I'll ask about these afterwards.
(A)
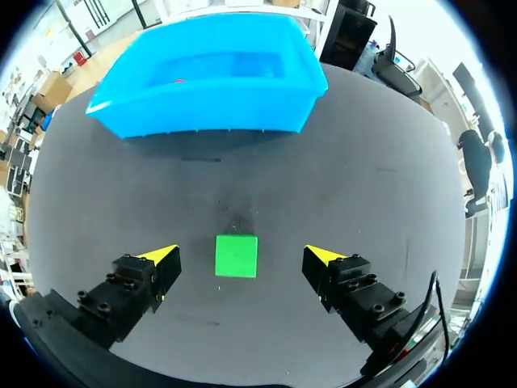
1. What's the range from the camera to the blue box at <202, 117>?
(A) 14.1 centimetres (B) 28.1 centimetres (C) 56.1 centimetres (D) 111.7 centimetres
A
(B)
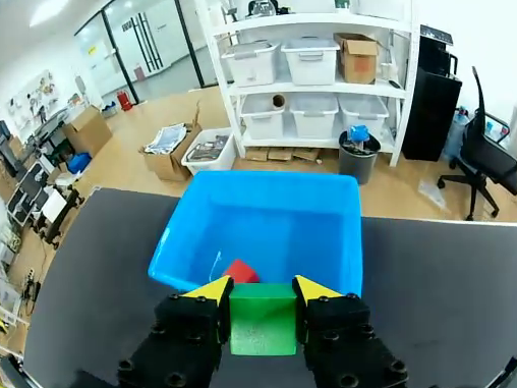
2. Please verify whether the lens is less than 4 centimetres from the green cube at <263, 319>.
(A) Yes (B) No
B
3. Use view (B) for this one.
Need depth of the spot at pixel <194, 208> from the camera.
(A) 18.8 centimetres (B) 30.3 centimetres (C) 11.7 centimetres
B
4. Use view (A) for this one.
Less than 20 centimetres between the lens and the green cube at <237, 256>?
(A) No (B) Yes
B
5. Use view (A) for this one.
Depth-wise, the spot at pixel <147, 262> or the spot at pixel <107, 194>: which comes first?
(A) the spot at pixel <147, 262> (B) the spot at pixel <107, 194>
A
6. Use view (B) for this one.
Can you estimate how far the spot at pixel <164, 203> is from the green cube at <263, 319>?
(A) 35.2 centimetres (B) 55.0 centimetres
A
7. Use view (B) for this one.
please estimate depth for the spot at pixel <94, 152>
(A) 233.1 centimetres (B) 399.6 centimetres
A
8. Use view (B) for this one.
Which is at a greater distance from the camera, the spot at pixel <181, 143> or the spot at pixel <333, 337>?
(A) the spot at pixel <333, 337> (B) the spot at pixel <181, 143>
B
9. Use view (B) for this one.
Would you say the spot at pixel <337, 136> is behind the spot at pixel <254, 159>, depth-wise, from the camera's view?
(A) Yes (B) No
B
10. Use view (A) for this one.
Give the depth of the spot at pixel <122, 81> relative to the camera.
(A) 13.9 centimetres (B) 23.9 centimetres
A
